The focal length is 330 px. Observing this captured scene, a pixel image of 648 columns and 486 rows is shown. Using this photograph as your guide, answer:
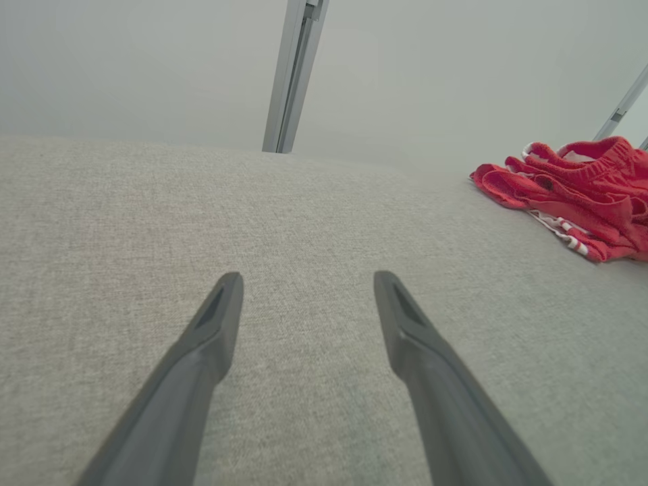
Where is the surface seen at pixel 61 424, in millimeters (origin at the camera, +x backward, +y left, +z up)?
(-94, 77, -53)

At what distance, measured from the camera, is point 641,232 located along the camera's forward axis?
32.3cm

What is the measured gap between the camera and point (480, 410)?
6.3 cm

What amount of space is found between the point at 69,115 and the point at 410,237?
50.3cm

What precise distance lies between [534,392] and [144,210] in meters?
0.219

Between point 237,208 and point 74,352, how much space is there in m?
0.119

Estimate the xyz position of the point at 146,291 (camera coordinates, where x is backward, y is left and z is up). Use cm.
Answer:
(-13.9, 7.5, -2.1)

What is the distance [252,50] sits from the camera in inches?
19.63

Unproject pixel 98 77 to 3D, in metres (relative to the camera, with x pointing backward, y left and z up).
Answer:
(-0.436, 0.309, 0.227)

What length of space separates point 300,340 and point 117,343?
0.223ft

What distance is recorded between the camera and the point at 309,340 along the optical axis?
14.2cm

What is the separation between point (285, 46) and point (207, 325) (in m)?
0.551

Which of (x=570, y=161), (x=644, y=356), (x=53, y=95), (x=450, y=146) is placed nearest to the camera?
(x=644, y=356)

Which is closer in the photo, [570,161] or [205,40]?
[570,161]

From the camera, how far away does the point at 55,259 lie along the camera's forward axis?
139 millimetres

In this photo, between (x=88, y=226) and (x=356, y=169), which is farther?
(x=356, y=169)

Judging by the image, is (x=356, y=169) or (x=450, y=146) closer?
(x=356, y=169)

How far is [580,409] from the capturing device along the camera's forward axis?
159 mm

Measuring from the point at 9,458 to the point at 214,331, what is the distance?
0.232 ft

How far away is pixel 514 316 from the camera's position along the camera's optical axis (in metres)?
0.197

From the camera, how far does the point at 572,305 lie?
0.745 feet

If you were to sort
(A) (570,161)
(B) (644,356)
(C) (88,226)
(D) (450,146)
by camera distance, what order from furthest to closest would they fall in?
(D) (450,146), (A) (570,161), (B) (644,356), (C) (88,226)

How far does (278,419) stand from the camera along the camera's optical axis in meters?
0.114
